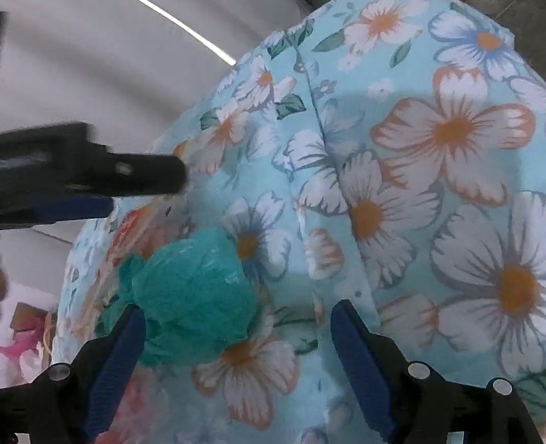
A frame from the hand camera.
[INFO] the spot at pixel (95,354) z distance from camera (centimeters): 8
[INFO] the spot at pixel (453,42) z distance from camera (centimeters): 14
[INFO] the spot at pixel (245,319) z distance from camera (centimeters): 14
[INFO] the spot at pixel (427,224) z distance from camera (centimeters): 12
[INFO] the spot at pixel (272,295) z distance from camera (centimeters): 15
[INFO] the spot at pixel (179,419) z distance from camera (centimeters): 16
